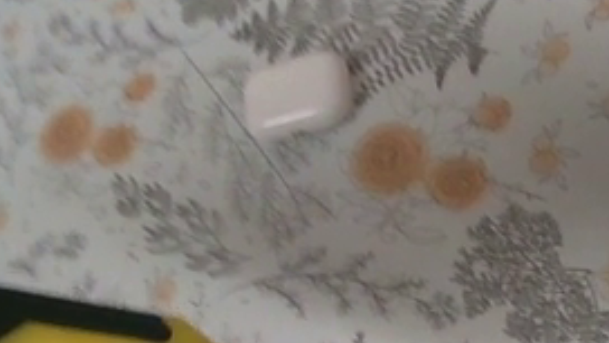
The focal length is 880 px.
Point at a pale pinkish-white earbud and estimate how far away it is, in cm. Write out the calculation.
Position in the image: (301, 93)
Edge pixels: (244, 105), (349, 84)
Size in the image = sqrt((349 - 244)^2 + (105 - 84)^2) = 107 px
Physical size ≈ 5.9 cm
Distance = focal length * physical size / size in the image = 880 * 5.9 / 107 = 48.5 cm
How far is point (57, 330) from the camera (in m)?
0.155
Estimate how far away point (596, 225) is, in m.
0.400
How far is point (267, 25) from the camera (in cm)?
50.9
